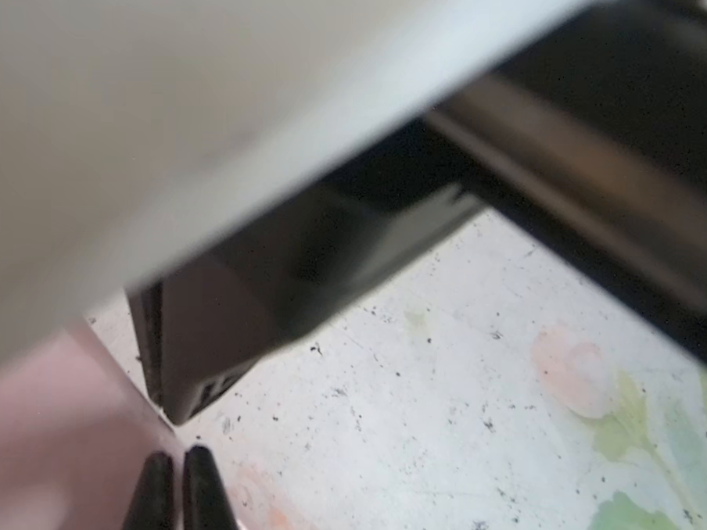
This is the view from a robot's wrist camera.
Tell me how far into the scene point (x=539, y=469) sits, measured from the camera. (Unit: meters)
0.258 m
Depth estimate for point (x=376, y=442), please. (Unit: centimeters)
22.0 cm
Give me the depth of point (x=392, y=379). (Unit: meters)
0.229 m
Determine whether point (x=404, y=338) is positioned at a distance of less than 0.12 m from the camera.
No
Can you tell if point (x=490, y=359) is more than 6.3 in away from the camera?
Yes
